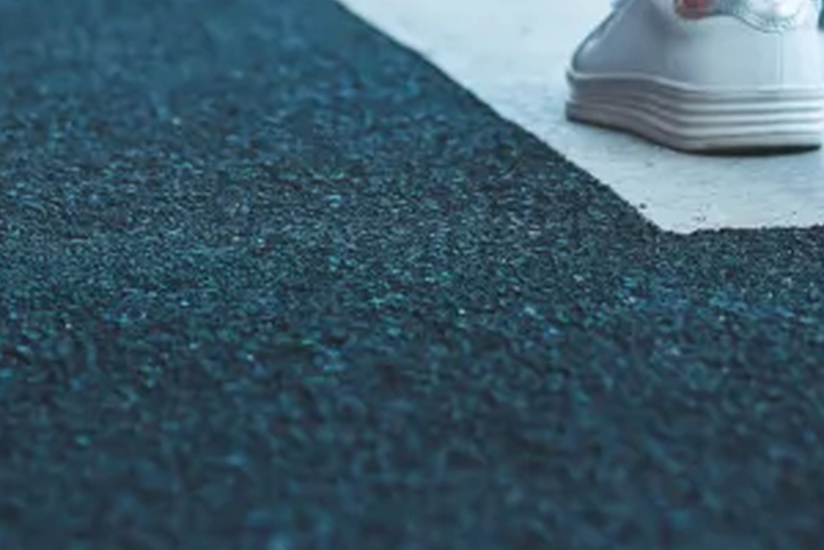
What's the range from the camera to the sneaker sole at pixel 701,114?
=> The sneaker sole at pixel 701,114 sits 1.81 meters from the camera.
